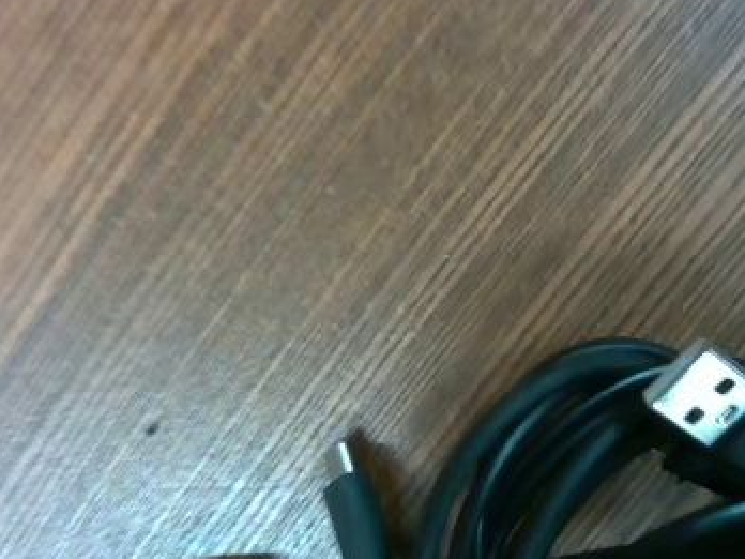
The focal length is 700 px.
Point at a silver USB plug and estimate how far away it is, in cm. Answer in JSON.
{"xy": [703, 395], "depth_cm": 10.2}
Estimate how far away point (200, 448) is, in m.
0.140
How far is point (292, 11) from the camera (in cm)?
13.3
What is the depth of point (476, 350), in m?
0.135
